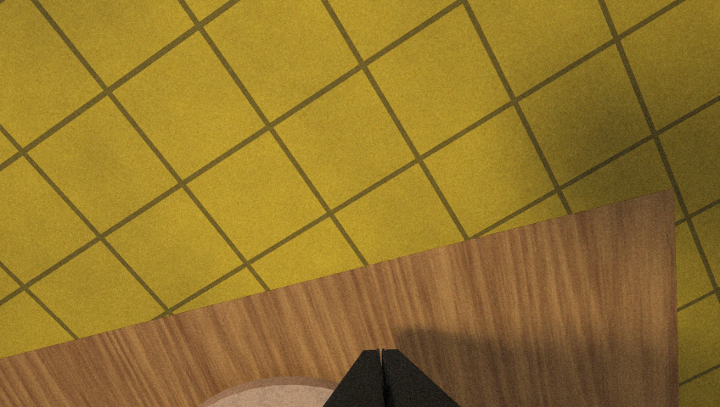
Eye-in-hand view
Operator: How far apart are the surface at 642,274 and the surface at 335,178 in real space, point to point?
Robot: 3.9 inches.
Operator: Next, the distance between the surface at 205,301 and the surface at 232,153.
Robot: 1.9 inches.
Operator: Quick one: depth of the surface at 166,142?
Robot: 4.7 inches.
Operator: what is distance of the surface at 642,274 to the camera
Robot: 5.5 inches.
Operator: Need depth of the surface at 165,287 from the camera.
Robot: 5.3 inches.
